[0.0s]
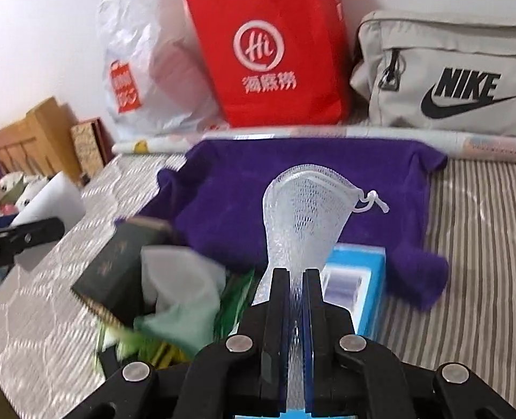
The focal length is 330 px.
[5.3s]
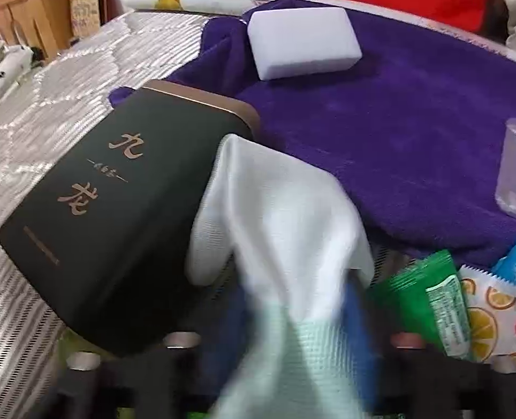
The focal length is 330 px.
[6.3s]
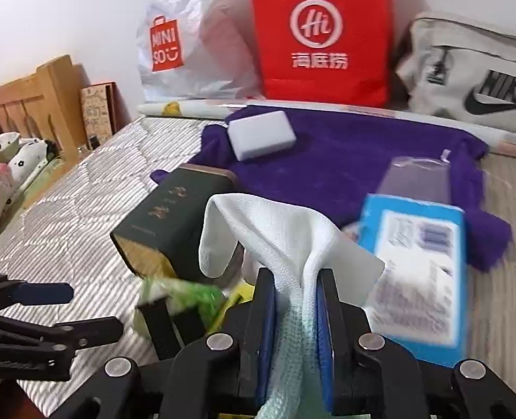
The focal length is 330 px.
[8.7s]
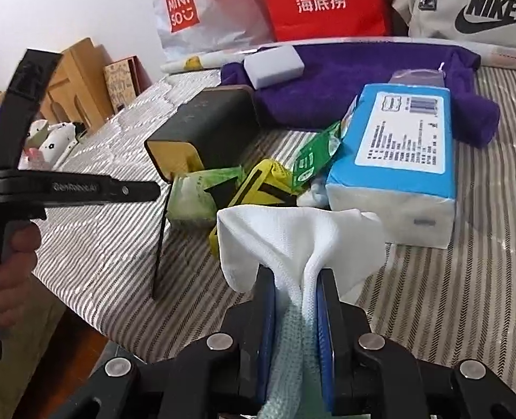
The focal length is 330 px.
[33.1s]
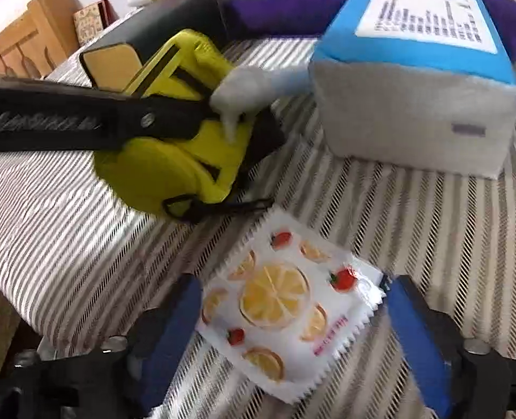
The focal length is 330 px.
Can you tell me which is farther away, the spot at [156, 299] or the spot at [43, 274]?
the spot at [43, 274]

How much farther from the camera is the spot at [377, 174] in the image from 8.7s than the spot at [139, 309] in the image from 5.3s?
3.7 inches

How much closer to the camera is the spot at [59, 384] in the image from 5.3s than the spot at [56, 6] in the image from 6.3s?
28.8 inches

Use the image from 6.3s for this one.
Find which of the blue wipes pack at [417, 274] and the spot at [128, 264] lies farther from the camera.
the spot at [128, 264]

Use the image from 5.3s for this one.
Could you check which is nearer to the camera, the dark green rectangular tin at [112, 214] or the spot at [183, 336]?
the spot at [183, 336]

